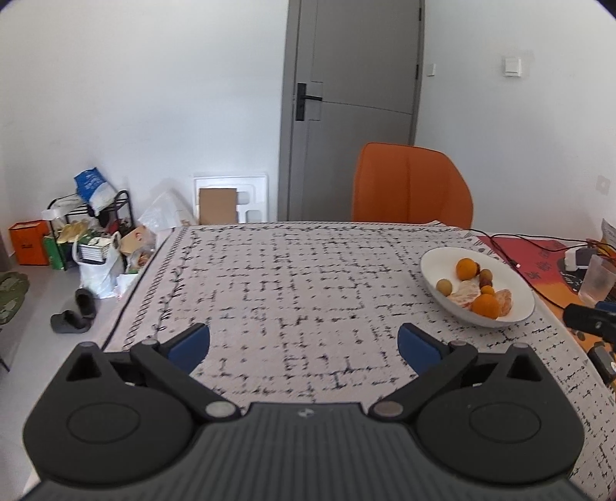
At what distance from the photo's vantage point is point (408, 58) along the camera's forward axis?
1452 millimetres

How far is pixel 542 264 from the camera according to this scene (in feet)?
1.770

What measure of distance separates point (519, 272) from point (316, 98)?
148.4cm

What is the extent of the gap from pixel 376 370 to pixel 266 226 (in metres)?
0.387

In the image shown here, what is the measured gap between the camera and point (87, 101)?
1.254 m

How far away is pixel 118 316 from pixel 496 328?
0.528 metres

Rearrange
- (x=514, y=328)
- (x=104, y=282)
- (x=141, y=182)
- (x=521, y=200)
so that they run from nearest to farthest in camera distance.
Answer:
1. (x=514, y=328)
2. (x=521, y=200)
3. (x=104, y=282)
4. (x=141, y=182)

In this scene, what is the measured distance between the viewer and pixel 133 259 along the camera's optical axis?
1517 mm

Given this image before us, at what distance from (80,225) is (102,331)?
1777mm

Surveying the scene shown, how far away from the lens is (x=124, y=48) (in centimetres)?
114.9

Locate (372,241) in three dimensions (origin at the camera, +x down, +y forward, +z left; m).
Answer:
(-0.031, 0.547, -0.130)

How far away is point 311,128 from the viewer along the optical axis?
1621 millimetres

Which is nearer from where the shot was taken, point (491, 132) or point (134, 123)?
point (491, 132)

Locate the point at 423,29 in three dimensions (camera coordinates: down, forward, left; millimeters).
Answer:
(-1513, 1328, -783)

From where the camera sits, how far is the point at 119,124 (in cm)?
140.1

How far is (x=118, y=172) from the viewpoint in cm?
155.0

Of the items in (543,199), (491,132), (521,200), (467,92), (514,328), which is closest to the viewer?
(514,328)

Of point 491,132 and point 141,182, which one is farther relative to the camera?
point 141,182

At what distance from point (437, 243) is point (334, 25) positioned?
5.120 feet

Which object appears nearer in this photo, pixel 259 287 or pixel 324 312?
pixel 324 312

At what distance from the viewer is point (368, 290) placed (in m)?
0.408

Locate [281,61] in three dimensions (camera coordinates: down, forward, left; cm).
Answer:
(-115.3, 139.8, 14.4)

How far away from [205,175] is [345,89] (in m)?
1.018
